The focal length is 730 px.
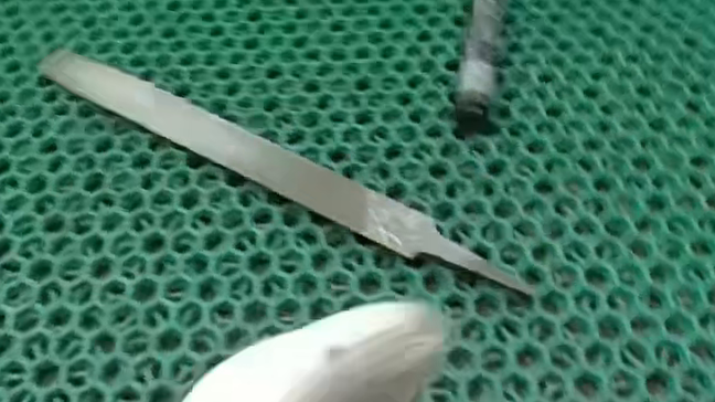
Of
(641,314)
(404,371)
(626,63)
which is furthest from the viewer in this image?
(626,63)

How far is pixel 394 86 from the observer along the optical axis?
33.0 centimetres

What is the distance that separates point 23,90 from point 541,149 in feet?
0.770

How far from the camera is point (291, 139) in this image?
0.312 meters

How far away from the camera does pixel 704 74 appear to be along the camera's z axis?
0.327 m

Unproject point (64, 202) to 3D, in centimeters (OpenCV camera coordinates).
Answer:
(-11.9, 0.1, 29.8)

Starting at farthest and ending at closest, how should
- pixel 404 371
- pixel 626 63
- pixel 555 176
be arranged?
pixel 626 63, pixel 555 176, pixel 404 371

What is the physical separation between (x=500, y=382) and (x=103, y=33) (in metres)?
0.251

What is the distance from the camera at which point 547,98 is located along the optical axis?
0.321m

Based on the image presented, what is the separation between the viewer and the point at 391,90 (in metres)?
0.329

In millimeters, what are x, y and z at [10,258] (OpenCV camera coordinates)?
(-134, 22, 282)

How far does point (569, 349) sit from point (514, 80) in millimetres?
130

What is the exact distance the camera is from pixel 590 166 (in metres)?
0.298

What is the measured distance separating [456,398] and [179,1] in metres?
0.244

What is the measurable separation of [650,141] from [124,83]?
0.763 feet

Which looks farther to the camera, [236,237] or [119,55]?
[119,55]

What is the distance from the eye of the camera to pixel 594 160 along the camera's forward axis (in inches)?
11.81

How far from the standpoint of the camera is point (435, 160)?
0.303 metres

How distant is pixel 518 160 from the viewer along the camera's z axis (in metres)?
0.301

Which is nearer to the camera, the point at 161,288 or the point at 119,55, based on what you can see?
the point at 161,288

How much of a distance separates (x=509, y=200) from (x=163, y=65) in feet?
0.567

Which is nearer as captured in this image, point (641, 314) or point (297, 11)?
point (641, 314)

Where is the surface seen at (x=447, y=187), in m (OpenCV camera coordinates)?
(0.036, -0.006, 0.294)
